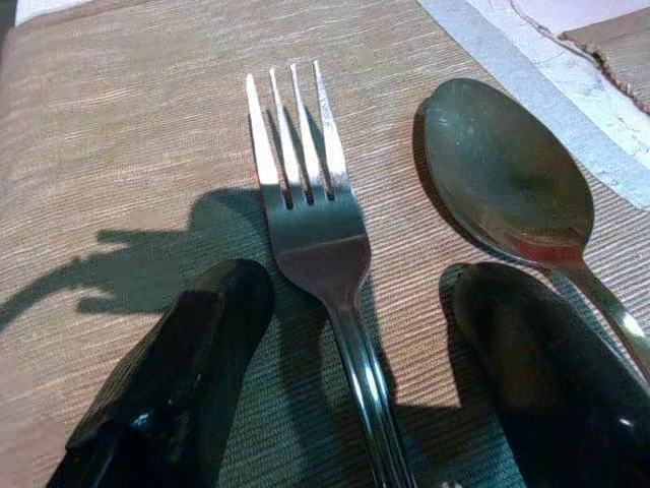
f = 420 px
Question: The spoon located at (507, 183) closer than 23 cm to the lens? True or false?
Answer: True.

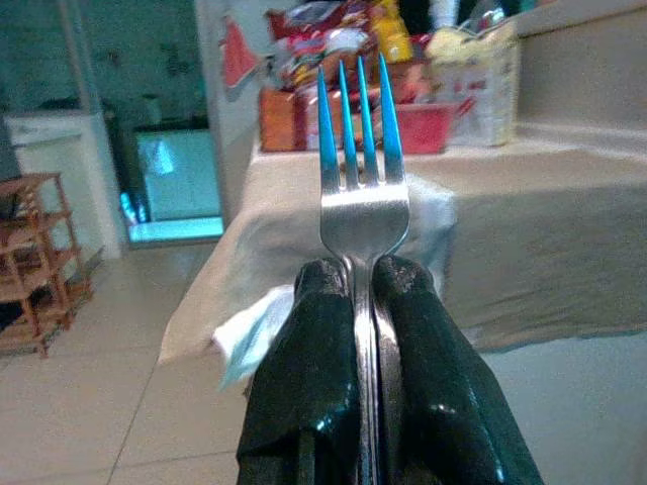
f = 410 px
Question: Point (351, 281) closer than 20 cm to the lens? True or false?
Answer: True.

